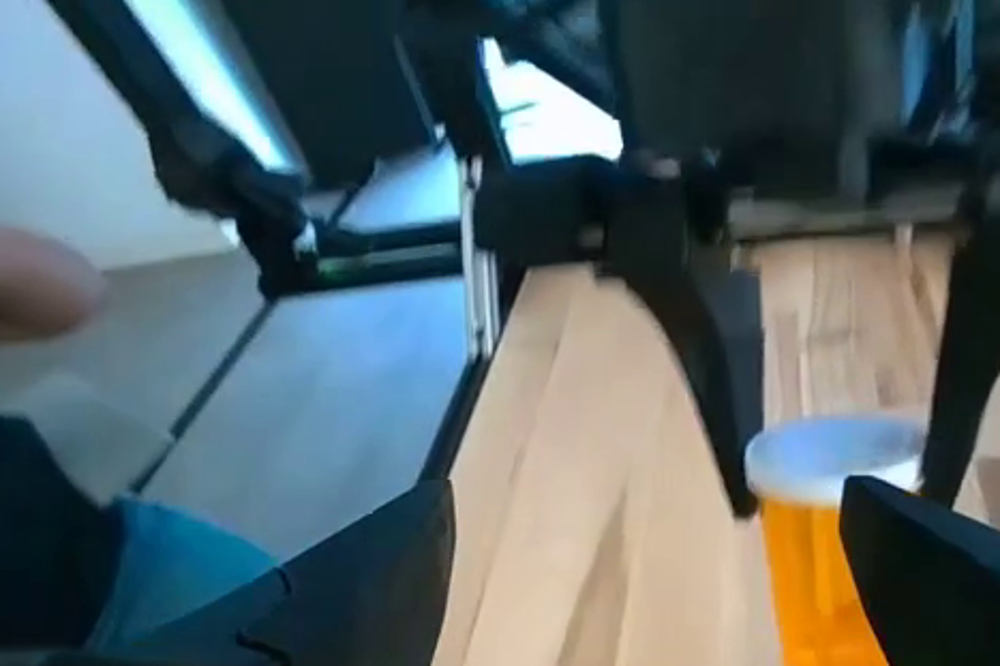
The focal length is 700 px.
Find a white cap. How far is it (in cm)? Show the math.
Pixel: (814, 450)
Edge pixels: (746, 460), (917, 460)
Size in the image = 917 - 746 = 171 px
Physical size ~ 4.0 cm
Distance from the camera = focal length * physical size / size in the image = 700 * 4.0 / 171 = 16.4 cm
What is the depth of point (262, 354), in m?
2.064
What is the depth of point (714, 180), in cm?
15.9
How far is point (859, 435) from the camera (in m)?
0.176
